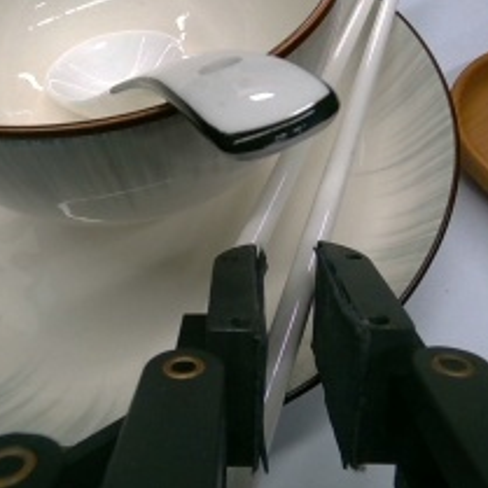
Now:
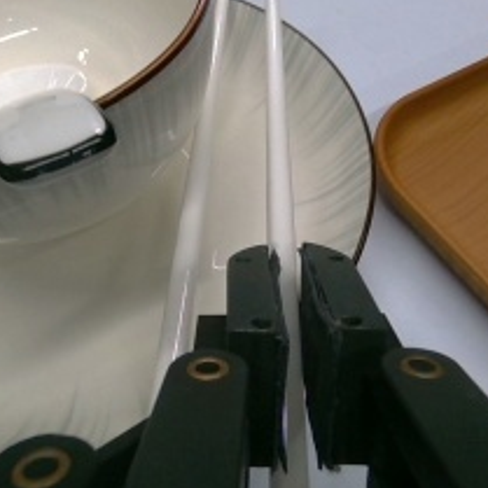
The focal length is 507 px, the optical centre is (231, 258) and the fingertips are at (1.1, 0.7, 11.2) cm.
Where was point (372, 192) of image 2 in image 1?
[456, 167]
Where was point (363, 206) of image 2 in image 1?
[443, 178]
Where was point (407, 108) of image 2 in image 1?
[484, 69]
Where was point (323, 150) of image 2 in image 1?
[399, 112]
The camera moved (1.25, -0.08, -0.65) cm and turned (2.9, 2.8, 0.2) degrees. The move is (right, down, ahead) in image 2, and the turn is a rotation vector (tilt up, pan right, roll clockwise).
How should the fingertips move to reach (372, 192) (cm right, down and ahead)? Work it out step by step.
Match in image 1: (456, 167)
Lens distortion: small
With the camera's turn undone = (456, 167) rotated by (-2.9, -2.8, -0.2) degrees = (425, 194)
Parallax in x = 425 − 372 = 53 px
Pixels from centre = 425 − 231 = 194 px
Depth = (focal length × move right − pixels from centre × move ahead) / parallax = (507 × 1.25 − 194 × (-0.65)) / 53 = (633.75 − (-126.1)) / 53 = 759.85 / 53 = 14.3 cm
Right of the camera = (x − centre x) × depth / focal length = (372 − 231) × 14.3 / 507 = 4.0 cm
Down from the camera = (y − centre y) × depth / focal length = (192 − 258) × 14.3 / 507 = -1.9 cm
From the fingertips = (right, down, depth) − fingertips = (4.0, -1.9, 14.3) − (1.1, 0.7, 11.2) = (2.9, -2.6, 3.1) cm
Between the fingers? no
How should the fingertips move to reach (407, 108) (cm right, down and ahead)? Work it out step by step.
Match in image 1: (484, 69)
Lens distortion: small
With the camera's turn undone = (484, 69) rotated by (-2.9, -2.8, -0.2) degrees = (449, 101)
Parallax in x = 449 − 407 = 42 px
Pixels from centre = 449 − 231 = 218 px
Depth = (focal length × move right − pixels from centre × move ahead) / parallax = (507 × 1.25 − 218 × (-0.65)) / 42 = (633.75 − (-141.7)) / 42 = 775.45 / 42 = 18.5 cm
Right of the camera = (x − centre x) × depth / focal length = (407 − 231) × 18.5 / 507 = 6.4 cm
Down from the camera = (y − centre y) × depth / focal length = (108 − 258) × 18.5 / 507 = -5.5 cm
From the fingertips = (right, down, depth) − fingertips = (6.4, -5.5, 18.5) − (1.1, 0.7, 11.2) = (5.3, -6.2, 7.3) cm
Between the fingers? no
